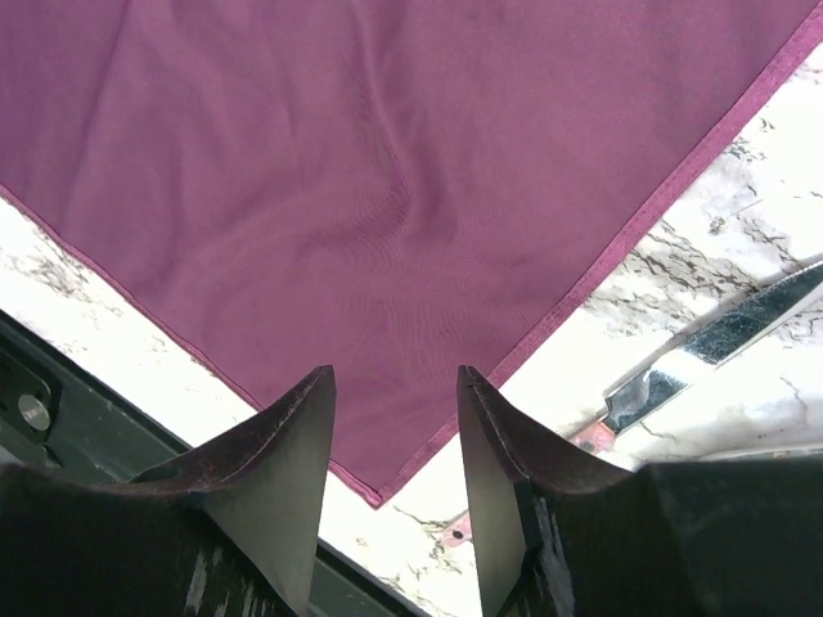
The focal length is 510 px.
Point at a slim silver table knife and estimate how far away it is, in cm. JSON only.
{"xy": [738, 328], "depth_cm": 19.2}
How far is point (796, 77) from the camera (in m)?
0.162
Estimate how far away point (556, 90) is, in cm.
18.7
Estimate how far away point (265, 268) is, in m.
0.262
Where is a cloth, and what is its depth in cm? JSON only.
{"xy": [378, 189], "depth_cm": 22.5}
